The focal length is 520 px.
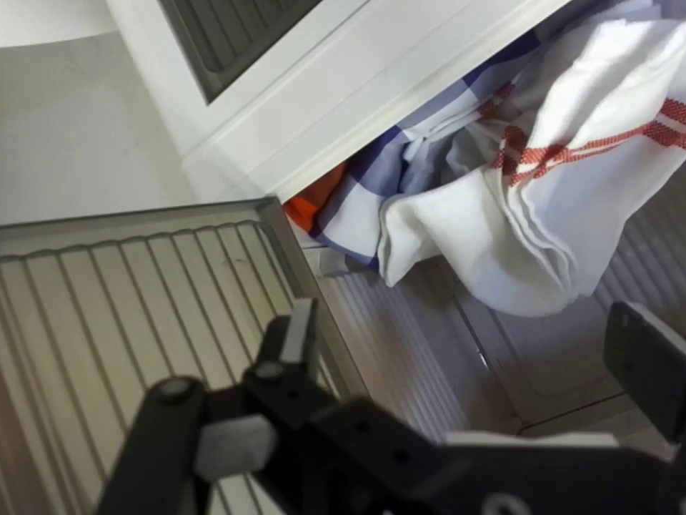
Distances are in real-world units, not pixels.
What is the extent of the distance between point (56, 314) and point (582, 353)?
435 millimetres

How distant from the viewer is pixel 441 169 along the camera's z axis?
32.1cm

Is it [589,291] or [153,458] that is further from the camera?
[589,291]

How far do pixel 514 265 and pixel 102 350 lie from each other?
0.713 ft

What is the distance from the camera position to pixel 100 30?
52.6 cm

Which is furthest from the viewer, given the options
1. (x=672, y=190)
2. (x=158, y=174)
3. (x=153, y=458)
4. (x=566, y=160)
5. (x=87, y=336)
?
(x=158, y=174)

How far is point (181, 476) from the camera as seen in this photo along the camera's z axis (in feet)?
0.278

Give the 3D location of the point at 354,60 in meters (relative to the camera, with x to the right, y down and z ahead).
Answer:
(0.006, -0.091, 0.241)

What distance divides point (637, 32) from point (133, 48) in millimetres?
260

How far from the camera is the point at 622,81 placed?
0.705 feet

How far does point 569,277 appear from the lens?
0.290 meters

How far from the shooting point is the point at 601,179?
0.932ft

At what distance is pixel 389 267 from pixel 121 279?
173mm

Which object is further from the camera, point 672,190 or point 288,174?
point 672,190

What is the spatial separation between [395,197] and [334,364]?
0.359 feet

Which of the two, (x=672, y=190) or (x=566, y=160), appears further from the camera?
(x=672, y=190)

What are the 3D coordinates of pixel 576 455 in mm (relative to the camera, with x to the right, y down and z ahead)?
(42, 36, 92)

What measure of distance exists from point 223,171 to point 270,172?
0.029m

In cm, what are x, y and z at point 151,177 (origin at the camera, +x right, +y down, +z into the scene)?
(-26.4, -11.0, 73.6)

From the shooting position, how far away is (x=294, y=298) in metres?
0.257

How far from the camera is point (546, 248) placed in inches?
11.04

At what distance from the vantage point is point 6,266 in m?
0.183

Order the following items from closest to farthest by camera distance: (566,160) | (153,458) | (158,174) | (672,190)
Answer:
(153,458) → (566,160) → (672,190) → (158,174)
